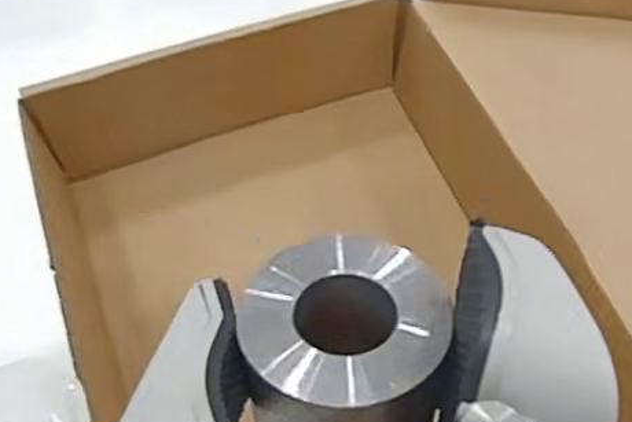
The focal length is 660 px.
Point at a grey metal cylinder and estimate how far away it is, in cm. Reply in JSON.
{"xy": [345, 323], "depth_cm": 13.2}
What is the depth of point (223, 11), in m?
0.444
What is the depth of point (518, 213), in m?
0.316
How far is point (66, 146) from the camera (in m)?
0.350
